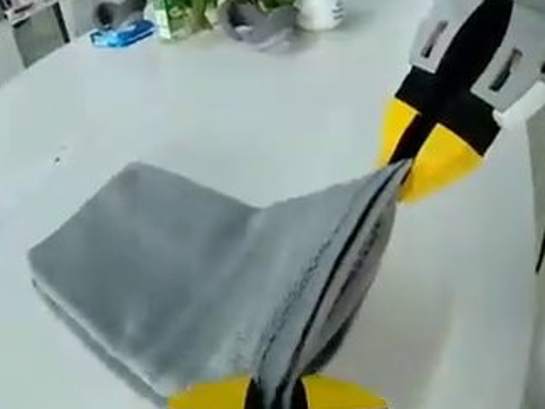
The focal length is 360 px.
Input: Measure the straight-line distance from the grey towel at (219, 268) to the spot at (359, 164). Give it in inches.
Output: Approximately 7.6 in.
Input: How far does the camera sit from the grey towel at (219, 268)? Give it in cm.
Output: Depth: 28.1 cm.
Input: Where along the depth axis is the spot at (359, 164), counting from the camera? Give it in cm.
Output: Close to 37.8 cm.
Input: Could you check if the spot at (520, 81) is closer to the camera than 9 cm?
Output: no
